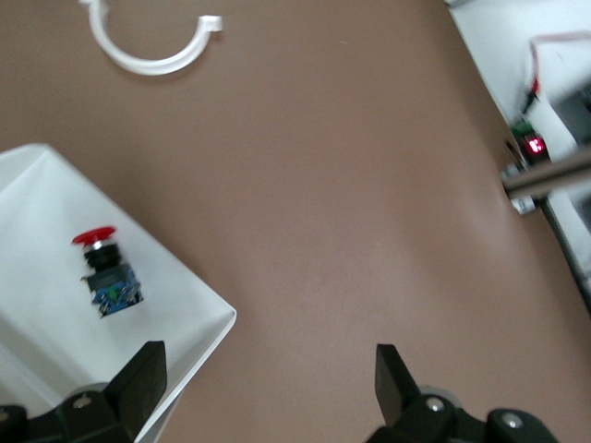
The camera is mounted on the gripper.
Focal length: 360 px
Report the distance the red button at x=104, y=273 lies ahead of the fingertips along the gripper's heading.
Estimated 16.7 centimetres.
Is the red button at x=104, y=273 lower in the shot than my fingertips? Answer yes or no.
No.
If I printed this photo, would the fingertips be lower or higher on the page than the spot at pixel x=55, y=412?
In the photo, the fingertips appear higher than the spot at pixel x=55, y=412.
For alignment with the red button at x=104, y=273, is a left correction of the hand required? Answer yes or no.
yes
